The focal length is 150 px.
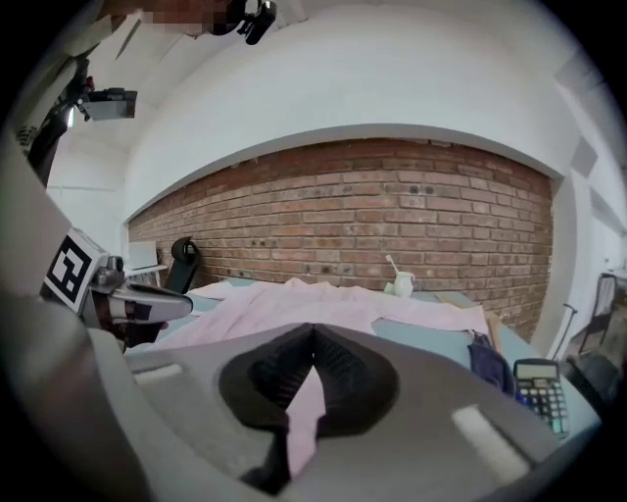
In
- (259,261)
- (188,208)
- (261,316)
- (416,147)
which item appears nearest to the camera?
(261,316)

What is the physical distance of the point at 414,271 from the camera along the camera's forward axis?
1.848 feet

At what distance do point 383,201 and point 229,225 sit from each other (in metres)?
0.836

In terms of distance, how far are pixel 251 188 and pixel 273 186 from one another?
0.485ft

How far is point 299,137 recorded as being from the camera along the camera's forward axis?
0.542 meters

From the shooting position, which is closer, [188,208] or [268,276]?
[268,276]

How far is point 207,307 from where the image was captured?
45.4 centimetres

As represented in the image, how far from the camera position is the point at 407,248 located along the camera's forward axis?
22.28 inches

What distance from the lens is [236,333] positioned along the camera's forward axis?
31.4 centimetres

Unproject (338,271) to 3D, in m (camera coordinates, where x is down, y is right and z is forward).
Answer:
(0.093, 0.106, 0.656)

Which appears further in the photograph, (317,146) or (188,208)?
(188,208)

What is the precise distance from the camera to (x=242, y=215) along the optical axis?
0.777 meters

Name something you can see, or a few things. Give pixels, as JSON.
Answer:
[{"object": "hem", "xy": [304, 413]}]

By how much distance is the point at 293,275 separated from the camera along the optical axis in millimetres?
719

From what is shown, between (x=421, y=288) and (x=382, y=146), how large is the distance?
655 millimetres

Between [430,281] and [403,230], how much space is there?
260 mm

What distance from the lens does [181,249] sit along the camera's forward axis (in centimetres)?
69.5

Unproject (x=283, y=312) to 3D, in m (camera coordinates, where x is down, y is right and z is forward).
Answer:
(0.193, -0.097, 0.436)
